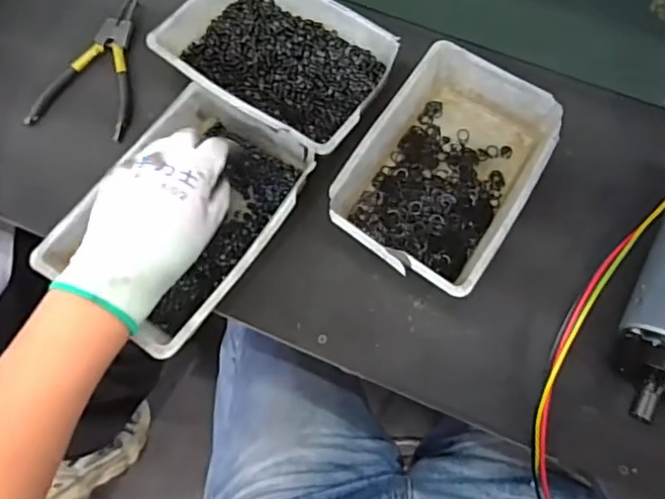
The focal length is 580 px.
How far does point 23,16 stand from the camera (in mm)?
630

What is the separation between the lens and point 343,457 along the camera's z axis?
63.4 cm

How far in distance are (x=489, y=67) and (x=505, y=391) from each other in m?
0.284

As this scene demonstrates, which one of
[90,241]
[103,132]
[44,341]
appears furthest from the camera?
[103,132]

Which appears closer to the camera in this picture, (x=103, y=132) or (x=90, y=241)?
(x=90, y=241)

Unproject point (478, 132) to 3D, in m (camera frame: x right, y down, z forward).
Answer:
(0.144, -0.116, 0.545)

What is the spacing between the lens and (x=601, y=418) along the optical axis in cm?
45.5

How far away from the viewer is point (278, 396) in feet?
2.215

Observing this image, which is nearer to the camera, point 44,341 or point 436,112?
point 44,341

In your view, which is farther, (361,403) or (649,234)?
(361,403)

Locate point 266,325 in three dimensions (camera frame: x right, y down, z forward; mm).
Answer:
(-53, 61, 504)

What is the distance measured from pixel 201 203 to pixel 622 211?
377 mm

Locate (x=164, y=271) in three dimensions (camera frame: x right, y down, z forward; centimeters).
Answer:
(-11.5, 1.2, 42.5)

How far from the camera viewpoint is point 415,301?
1.641 feet

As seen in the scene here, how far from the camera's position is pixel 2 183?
1.888 ft

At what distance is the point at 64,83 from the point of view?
592mm

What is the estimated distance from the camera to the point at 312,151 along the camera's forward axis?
0.494m

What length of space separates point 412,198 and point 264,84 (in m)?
0.187

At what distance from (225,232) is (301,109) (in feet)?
0.453

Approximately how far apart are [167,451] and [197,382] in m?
0.136

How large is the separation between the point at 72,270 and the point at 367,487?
363mm

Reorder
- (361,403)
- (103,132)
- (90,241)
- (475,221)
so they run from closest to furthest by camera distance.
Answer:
(90,241)
(475,221)
(103,132)
(361,403)

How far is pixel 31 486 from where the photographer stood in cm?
39.3
